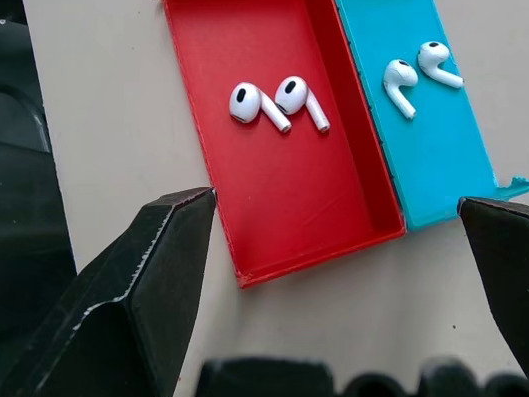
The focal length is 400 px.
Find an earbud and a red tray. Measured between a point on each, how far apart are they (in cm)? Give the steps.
Earbud: at (433, 52), depth ≈ 20.5 cm
Red tray: at (307, 199), depth ≈ 18.7 cm
Offset across the image ≈ 10.0 cm
Depth offset = 20.5 - 18.7 = 1.8 cm
Total distance = √(offset across the image² + depth offset²) = √(10.0² + 1.8²) = 10.2 cm
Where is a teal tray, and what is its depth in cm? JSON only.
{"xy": [438, 160], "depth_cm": 20.5}
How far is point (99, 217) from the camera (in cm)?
17.0
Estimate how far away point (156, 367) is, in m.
0.063
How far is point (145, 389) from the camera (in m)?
0.063
